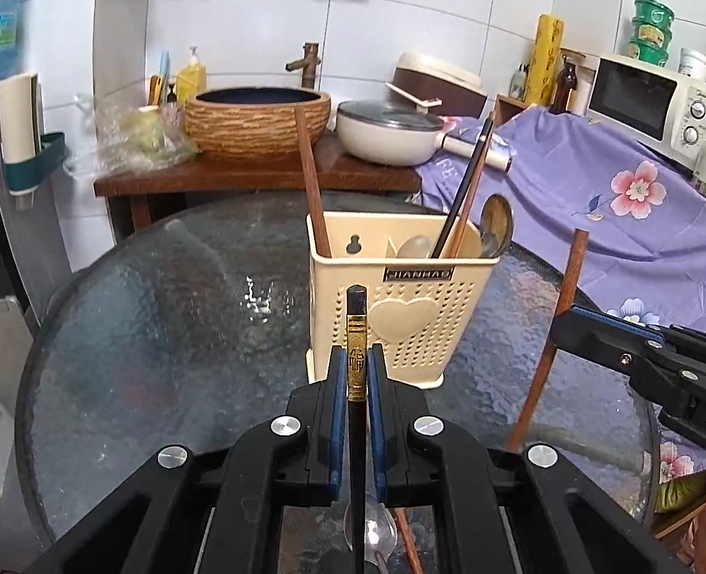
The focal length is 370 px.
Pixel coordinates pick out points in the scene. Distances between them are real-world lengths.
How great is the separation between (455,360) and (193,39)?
114.8 centimetres

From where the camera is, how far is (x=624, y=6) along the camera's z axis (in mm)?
681

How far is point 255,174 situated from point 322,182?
152mm

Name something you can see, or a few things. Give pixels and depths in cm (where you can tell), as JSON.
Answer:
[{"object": "gold band", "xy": [357, 337]}, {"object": "woven basin", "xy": [258, 121], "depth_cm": 71.8}, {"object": "purple flowered cloth", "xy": [630, 217], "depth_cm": 69.2}, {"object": "brown chopstick", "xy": [420, 571], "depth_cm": 20.4}, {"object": "white pan", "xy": [390, 136], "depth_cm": 79.1}, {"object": "microwave", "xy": [654, 103], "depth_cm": 65.5}]

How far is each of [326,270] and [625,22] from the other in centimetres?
132.2

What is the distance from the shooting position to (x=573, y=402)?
1.136 ft

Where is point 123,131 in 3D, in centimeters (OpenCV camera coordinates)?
(-53.6, -34.8, 67.4)

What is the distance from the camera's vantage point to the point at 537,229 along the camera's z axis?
801 mm

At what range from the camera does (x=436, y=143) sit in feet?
2.75

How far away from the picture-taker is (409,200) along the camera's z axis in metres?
0.89

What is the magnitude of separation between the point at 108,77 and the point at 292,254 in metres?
0.70

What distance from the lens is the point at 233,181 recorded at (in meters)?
0.75

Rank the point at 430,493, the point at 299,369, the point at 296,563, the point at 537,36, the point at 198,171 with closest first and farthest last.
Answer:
the point at 430,493
the point at 296,563
the point at 299,369
the point at 198,171
the point at 537,36

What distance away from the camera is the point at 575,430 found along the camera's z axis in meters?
0.32

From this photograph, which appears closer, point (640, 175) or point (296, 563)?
point (296, 563)

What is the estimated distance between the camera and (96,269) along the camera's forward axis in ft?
1.41

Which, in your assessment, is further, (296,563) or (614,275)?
(614,275)

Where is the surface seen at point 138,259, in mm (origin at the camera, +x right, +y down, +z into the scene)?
(-308, -35, 464)
